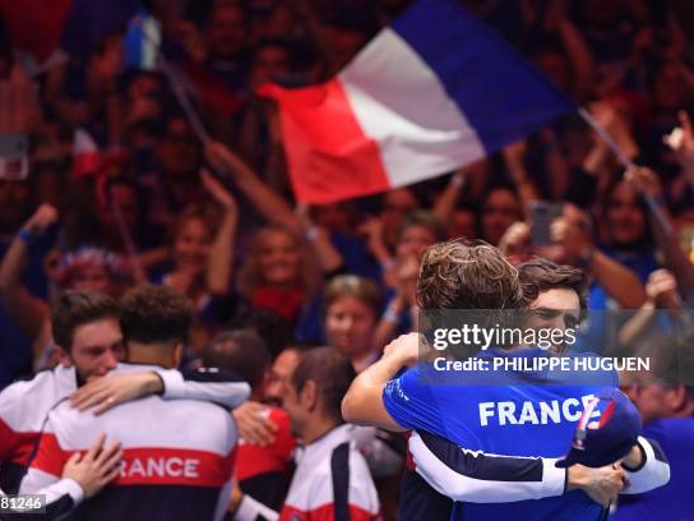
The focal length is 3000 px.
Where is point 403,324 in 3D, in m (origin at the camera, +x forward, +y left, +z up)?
(16.44, -0.31, -0.35)

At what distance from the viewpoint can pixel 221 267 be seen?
57.3ft

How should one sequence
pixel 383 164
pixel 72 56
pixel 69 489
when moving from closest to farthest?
pixel 69 489
pixel 383 164
pixel 72 56

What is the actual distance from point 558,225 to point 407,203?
3.21 m

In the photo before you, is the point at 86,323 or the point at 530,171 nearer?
the point at 86,323

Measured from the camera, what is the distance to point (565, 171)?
1964 cm

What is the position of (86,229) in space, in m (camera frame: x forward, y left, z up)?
(17.89, 1.56, 0.19)

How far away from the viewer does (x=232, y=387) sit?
11.6m

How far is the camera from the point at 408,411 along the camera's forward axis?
8.91 metres

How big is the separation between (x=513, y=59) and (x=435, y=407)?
23.1 ft

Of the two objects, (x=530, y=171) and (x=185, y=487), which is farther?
(x=530, y=171)

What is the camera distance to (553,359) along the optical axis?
29.1 ft

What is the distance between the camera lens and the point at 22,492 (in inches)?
433

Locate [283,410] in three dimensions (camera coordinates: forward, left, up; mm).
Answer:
(12984, 273, -649)

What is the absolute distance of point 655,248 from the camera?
16968mm

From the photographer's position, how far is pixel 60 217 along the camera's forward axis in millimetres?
18016

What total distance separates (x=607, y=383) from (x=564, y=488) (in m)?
0.43

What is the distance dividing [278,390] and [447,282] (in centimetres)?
510

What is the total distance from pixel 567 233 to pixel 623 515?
3.60m

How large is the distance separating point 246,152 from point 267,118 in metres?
0.39

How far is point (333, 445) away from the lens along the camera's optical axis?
11977 millimetres

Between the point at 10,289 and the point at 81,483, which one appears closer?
the point at 81,483

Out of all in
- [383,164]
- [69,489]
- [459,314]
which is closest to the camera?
[459,314]
